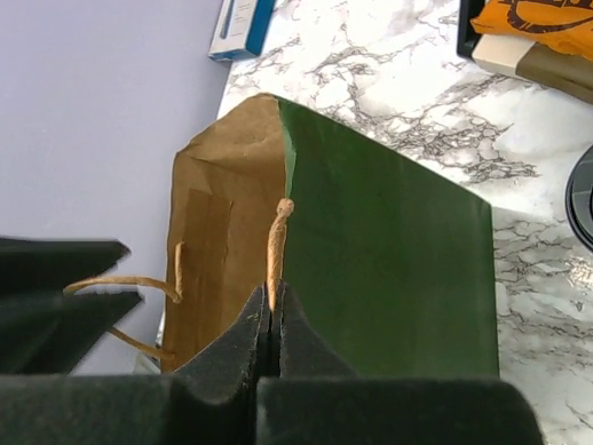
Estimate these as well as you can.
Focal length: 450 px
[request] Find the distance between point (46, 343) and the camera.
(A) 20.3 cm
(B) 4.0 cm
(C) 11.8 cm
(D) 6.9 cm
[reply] A
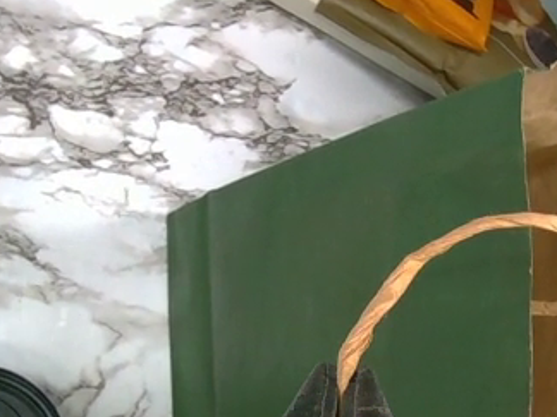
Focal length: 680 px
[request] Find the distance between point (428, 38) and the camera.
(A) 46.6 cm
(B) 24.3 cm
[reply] A
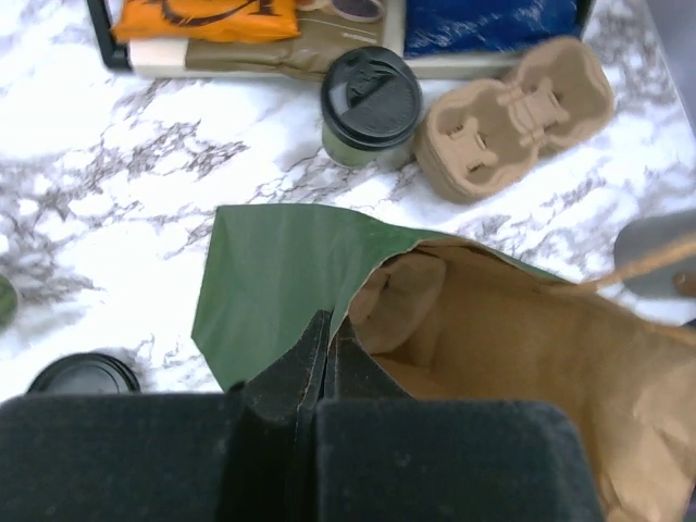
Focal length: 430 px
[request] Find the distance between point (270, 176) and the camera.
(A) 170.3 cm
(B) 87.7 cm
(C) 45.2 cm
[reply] C
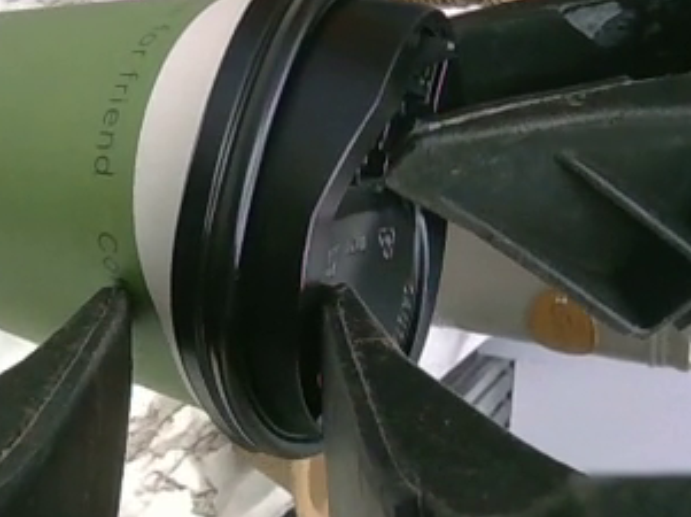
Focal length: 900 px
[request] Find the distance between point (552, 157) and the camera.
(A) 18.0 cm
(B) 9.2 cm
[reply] A
